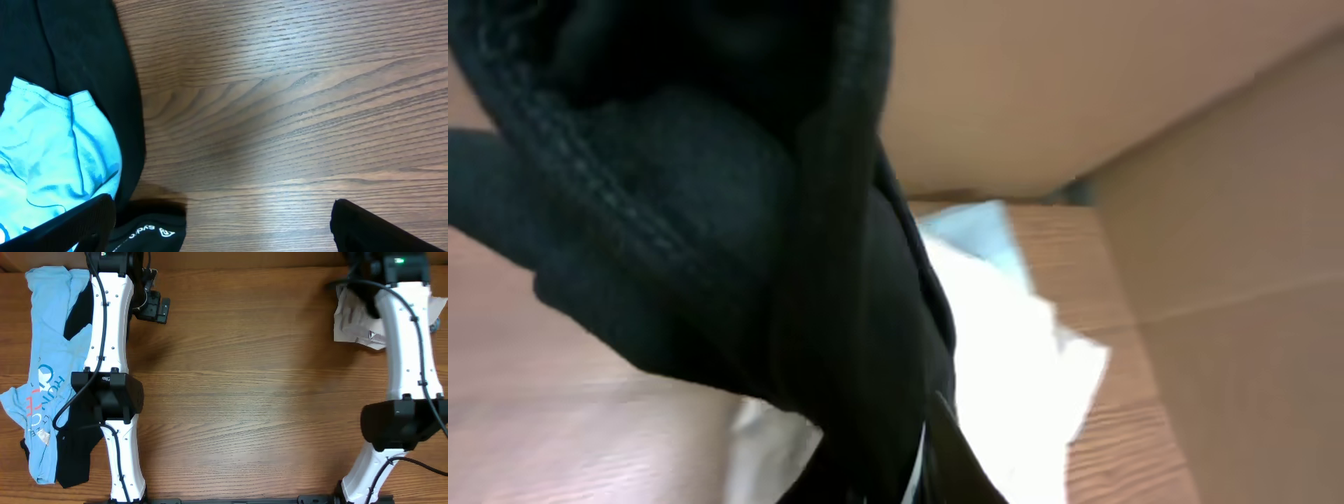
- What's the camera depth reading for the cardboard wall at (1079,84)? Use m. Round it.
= 0.38
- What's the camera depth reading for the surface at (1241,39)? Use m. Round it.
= 0.36
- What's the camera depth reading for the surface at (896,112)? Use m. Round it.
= 0.36
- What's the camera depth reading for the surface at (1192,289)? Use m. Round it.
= 0.50
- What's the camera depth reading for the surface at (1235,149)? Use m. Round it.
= 0.46
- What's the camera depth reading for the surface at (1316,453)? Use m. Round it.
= 0.41
